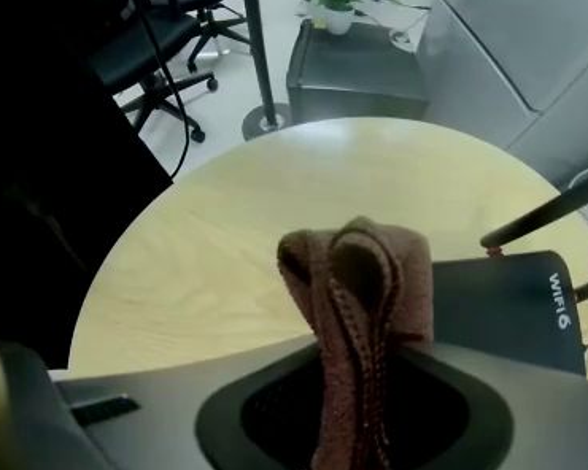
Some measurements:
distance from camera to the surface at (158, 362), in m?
0.167
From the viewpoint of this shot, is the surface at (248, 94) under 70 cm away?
no
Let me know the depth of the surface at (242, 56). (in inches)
52.6
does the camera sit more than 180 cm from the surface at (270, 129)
no
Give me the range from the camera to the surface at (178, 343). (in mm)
170
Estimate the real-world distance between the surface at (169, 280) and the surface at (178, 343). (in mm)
47
